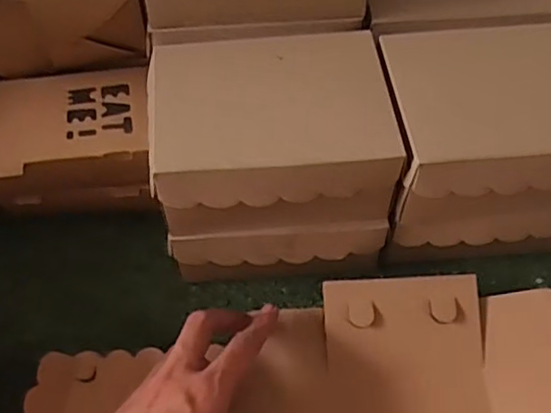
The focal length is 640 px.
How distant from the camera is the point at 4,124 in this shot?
19.43 inches

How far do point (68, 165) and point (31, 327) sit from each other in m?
0.146

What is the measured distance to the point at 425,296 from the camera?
501mm

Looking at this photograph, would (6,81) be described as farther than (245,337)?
Yes

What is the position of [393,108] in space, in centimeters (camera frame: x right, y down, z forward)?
(8.1, -6.8, 44.1)

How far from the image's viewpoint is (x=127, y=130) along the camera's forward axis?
0.496m

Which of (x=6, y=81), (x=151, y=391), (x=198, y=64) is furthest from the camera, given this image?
(x=6, y=81)

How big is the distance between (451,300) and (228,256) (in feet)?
0.582

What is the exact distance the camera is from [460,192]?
1.429 feet

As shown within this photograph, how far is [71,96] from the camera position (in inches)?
20.01

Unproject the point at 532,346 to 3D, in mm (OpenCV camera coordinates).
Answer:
(195, 106, 488)

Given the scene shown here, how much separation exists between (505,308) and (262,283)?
195mm

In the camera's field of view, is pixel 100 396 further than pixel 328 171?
Yes

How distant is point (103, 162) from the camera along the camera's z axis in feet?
1.605

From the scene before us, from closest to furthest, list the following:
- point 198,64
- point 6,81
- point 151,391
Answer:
1. point 151,391
2. point 198,64
3. point 6,81

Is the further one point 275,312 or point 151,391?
point 275,312

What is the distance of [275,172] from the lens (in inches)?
16.19

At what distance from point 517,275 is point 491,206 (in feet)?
0.382

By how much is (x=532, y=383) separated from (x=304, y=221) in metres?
0.211

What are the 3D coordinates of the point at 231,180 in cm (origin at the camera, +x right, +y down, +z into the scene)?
(-2.8, -1.6, 40.7)

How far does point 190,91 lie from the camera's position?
1.449 ft

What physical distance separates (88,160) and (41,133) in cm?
4.1

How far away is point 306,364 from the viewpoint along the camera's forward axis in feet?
1.601
